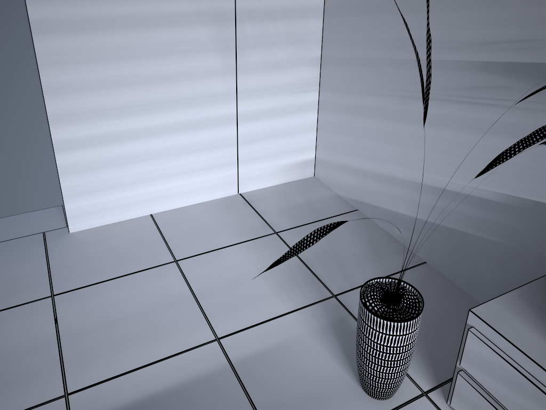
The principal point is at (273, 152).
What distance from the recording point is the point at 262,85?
116 inches

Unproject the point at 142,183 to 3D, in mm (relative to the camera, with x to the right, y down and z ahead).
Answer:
(-785, 184, 2817)

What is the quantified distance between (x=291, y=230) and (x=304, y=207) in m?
0.28

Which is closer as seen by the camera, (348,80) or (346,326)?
(346,326)

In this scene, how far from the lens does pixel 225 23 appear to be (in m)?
2.69

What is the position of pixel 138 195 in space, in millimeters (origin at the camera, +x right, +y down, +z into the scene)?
(-809, 259, 2836)

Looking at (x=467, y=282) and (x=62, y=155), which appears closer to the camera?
(x=467, y=282)

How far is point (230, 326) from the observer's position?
2079mm

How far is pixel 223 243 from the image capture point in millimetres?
2652

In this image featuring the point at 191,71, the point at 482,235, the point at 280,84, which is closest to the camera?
the point at 482,235

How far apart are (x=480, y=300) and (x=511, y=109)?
933mm

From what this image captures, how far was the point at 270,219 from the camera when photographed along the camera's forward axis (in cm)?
290

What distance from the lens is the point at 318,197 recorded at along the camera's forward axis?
315cm

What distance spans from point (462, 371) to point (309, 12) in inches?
83.5

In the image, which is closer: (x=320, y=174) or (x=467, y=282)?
(x=467, y=282)

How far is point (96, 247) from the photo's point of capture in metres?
2.60

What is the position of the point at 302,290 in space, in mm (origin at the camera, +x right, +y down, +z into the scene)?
(142, 675, 2303)

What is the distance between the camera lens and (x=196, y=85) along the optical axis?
275 centimetres

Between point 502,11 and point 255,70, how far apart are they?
56.8 inches

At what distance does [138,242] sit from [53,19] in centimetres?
125

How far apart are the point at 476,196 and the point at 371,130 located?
30.4 inches

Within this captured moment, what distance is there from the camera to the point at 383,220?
2.80 metres

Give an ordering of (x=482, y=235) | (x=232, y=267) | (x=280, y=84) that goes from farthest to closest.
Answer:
(x=280, y=84), (x=232, y=267), (x=482, y=235)
